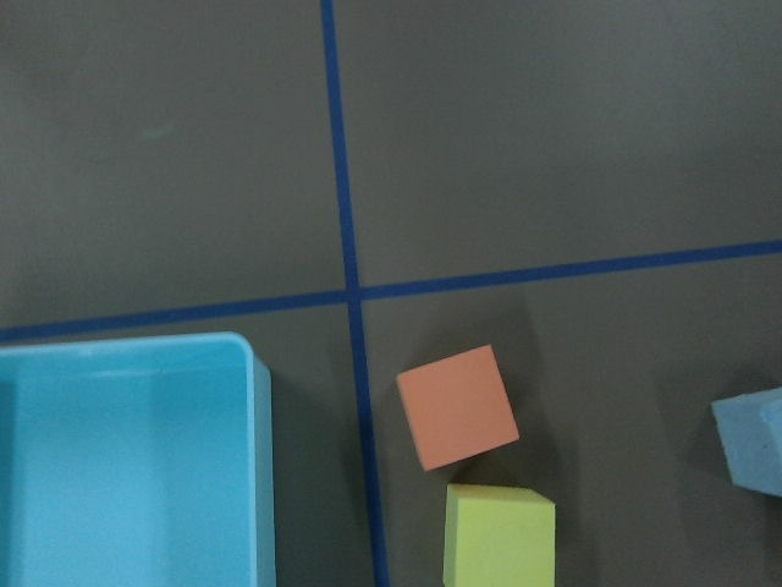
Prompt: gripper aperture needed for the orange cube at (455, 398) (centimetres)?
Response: approximately 6.3cm

